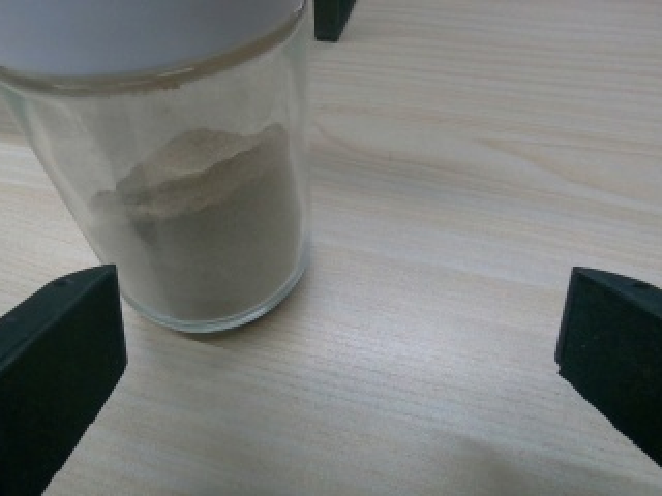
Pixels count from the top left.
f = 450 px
Can you measure point (431, 149) to the tan-powder jar located at (191, 207)?
0.135 m

If I drew a straight line from point (267, 298) to point (81, 52), how long would it be?
0.089 m

I want to know how far the tan-powder jar located at (191, 207) is from the camera.
0.101 m

How far is point (267, 298) from where the picture was taken?
0.142 m

Which lies at a shorter distance from the camera: point (81, 52) or point (143, 366)?
Point (81, 52)

which one is more distant point (226, 368) or point (431, 149)
Point (431, 149)

Could you estimate how much farther point (429, 135) is from the camera than point (207, 352)?
0.067 m

